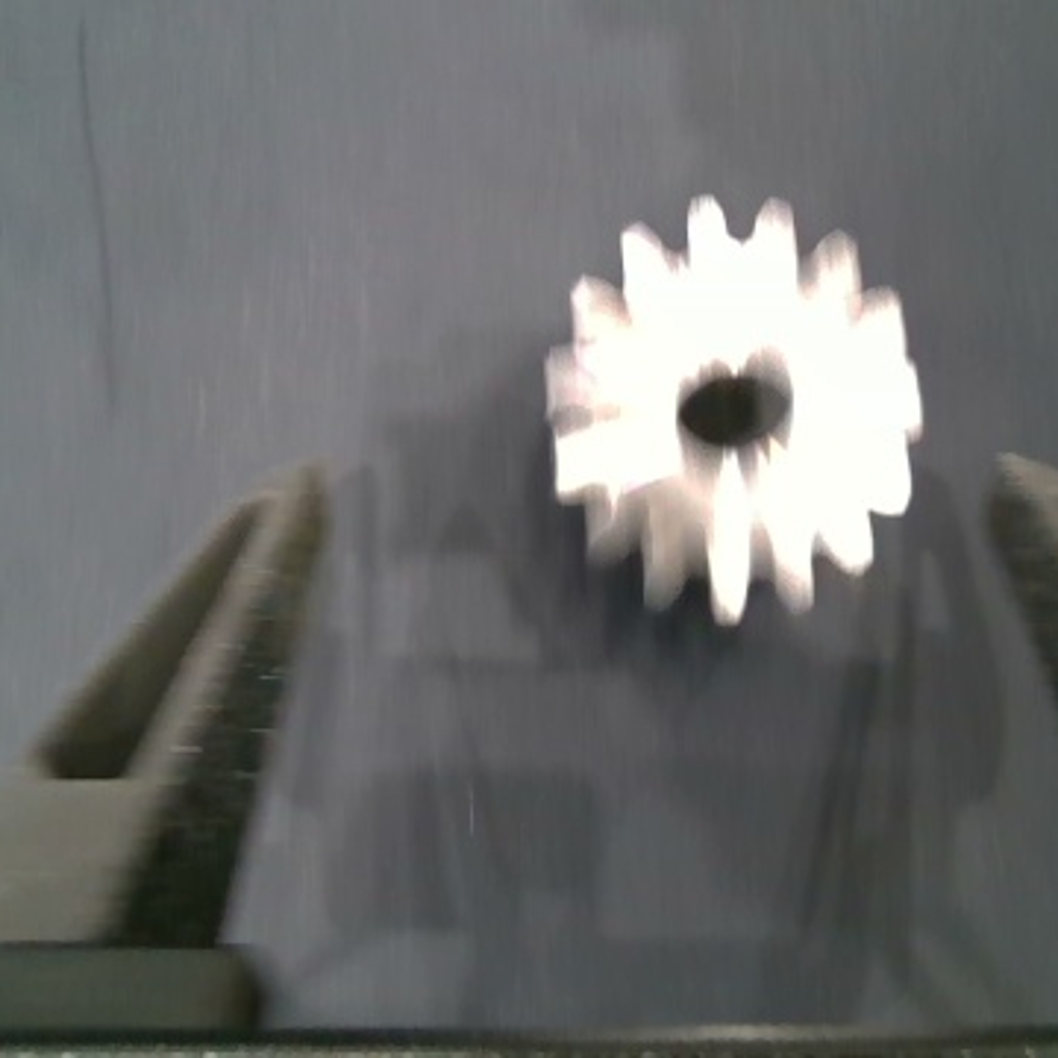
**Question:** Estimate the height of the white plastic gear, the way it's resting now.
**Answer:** 26 millimeters

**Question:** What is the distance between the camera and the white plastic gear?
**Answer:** 140 millimeters

